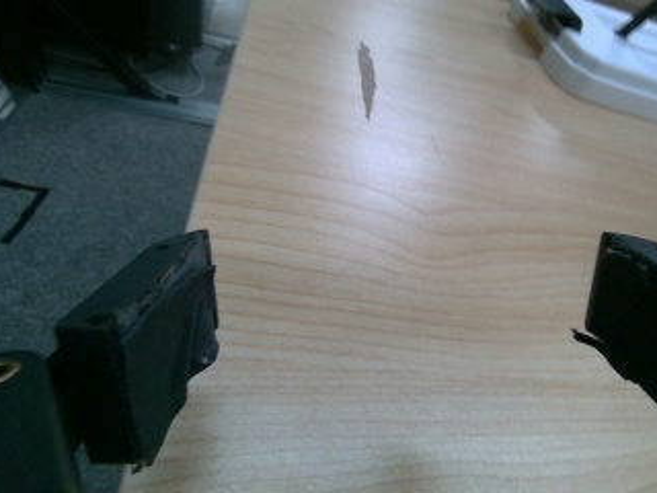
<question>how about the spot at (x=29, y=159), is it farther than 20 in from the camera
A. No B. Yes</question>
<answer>B</answer>
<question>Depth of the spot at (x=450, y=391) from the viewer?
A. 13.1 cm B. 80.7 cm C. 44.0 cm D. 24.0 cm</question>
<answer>A</answer>
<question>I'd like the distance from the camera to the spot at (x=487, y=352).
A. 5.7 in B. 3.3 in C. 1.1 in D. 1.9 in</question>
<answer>A</answer>
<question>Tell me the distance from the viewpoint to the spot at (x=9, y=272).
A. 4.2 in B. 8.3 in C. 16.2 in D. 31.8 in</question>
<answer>D</answer>
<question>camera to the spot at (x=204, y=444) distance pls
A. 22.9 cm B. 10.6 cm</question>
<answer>B</answer>
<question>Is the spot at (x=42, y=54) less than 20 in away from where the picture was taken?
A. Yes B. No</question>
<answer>B</answer>
